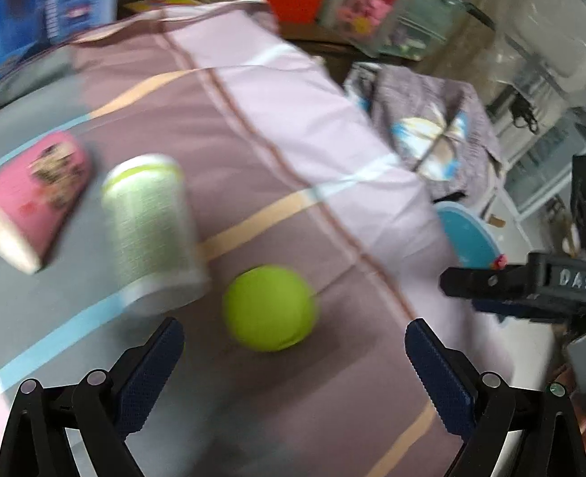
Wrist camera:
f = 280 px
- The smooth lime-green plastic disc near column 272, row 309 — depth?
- About 16.3 centimetres.
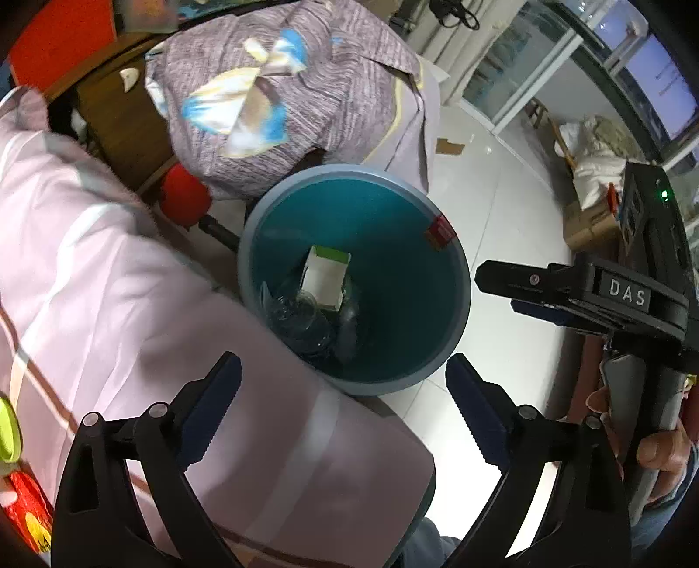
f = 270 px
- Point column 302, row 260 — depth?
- About 40.4 centimetres.
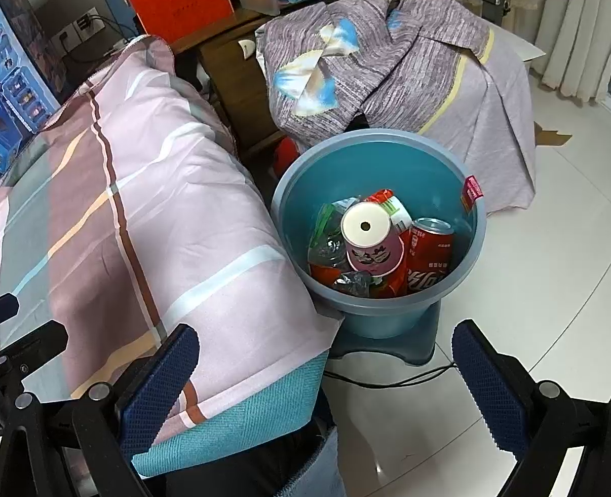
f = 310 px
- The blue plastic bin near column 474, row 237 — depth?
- About 27.2 centimetres.
